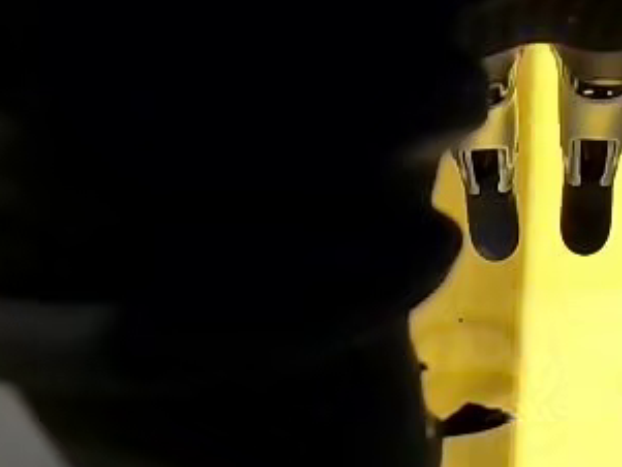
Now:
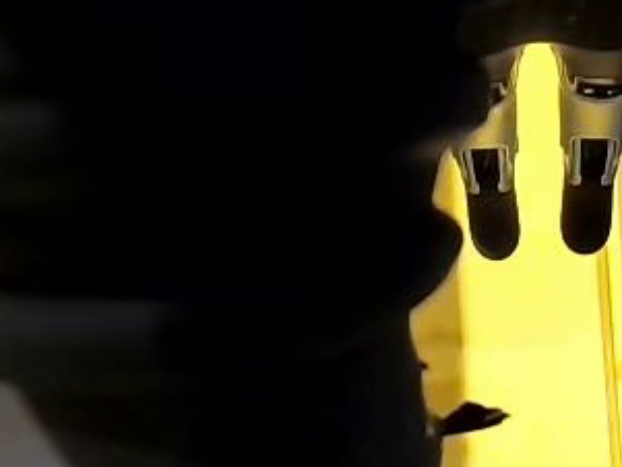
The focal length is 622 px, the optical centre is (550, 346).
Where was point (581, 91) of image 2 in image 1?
on the gripper
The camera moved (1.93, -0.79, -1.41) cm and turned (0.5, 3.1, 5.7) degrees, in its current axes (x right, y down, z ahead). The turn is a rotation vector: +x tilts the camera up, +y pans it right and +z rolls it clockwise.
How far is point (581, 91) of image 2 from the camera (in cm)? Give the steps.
Match in image 1: it moves with the camera, so can't triangulate
Estimated depth ≈ 11.7 cm
